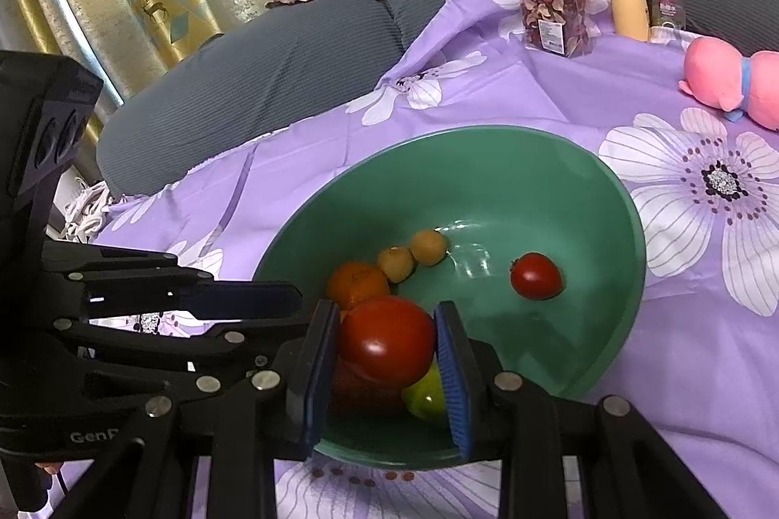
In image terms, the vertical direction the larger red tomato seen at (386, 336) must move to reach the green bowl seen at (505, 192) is up.
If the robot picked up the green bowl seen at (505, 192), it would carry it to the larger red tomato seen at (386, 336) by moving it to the left in the frame.
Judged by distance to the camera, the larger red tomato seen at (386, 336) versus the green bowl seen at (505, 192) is closer.
